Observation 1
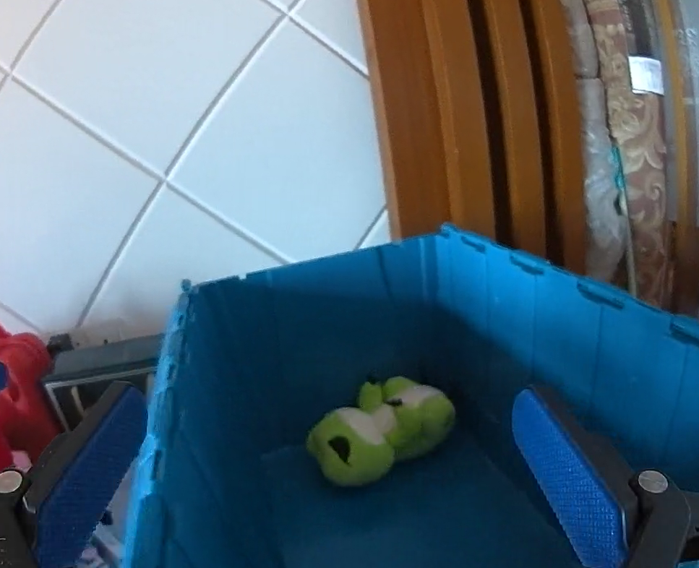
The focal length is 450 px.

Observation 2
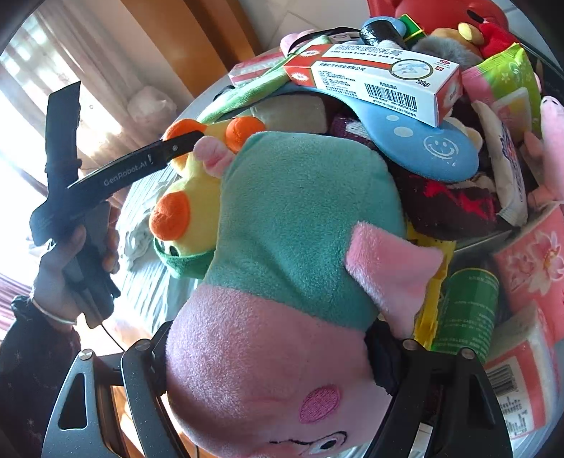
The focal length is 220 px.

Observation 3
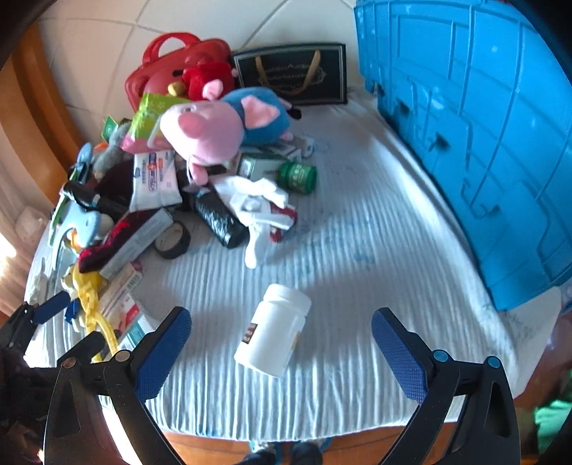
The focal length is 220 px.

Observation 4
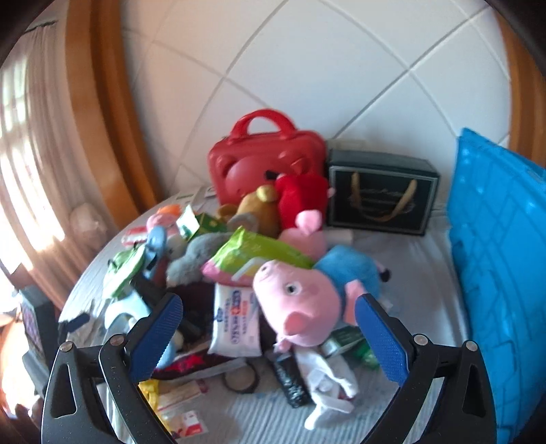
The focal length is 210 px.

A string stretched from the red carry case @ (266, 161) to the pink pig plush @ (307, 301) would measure 33 cm.
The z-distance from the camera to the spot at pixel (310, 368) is 24 cm.
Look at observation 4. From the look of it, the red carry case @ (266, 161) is 44 cm from the camera.
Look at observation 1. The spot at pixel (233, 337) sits 61 cm from the camera.
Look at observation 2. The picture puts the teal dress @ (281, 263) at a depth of 8 cm.
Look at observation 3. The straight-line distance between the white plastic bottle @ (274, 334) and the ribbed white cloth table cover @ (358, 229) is 17 cm.
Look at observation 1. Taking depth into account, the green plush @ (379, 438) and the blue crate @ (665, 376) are 36 cm apart.
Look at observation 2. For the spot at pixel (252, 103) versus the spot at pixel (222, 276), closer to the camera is the spot at pixel (222, 276).
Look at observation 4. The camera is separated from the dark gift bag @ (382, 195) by 42 cm.
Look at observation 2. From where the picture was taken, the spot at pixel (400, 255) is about 7 cm away.
